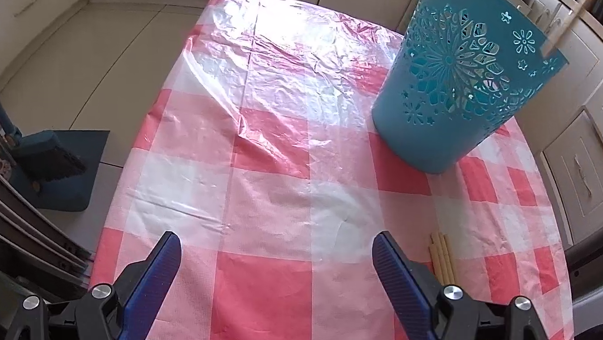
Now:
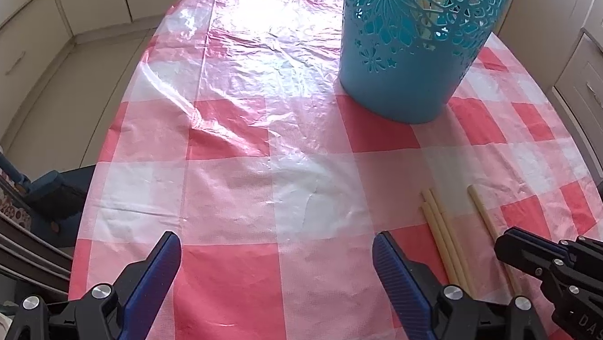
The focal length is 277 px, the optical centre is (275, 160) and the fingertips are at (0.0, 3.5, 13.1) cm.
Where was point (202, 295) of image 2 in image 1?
[240, 302]
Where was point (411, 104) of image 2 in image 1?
[433, 158]
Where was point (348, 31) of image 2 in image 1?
[396, 79]
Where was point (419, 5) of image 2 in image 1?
[471, 83]
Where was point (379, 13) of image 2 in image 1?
[435, 78]
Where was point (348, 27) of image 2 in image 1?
[397, 76]
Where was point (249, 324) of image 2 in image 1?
[280, 331]
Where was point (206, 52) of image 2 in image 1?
[252, 57]
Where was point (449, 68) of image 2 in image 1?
[473, 135]
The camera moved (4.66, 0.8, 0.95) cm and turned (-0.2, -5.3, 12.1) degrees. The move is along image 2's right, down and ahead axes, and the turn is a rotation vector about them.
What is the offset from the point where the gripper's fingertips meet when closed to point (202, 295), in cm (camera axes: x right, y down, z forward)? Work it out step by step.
Match in image 1: (240, 302)
Lens distortion: too large to triangulate
Depth by eye ≈ 12.5 cm
Right of the camera ≈ -3.7 cm
Down from the camera ≈ 6.8 cm
From the fingertips = (right, down, depth) − fingertips = (-3.7, 6.8, 12.5) − (0.0, 3.5, 13.1) = (-3.7, 3.3, -0.6) cm
Is that point where the fingertips would close? no
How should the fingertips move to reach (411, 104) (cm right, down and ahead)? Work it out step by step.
Match in image 1: (433, 158)
Lens distortion: too large to triangulate
Depth by eye ≈ 18.1 cm
Right of the camera ≈ 9.9 cm
Down from the camera ≈ -4.0 cm
From the fingertips = (right, down, depth) − fingertips = (9.9, -4.0, 18.1) − (0.0, 3.5, 13.1) = (9.9, -7.5, 5.0) cm
Is that point where the fingertips would close? no
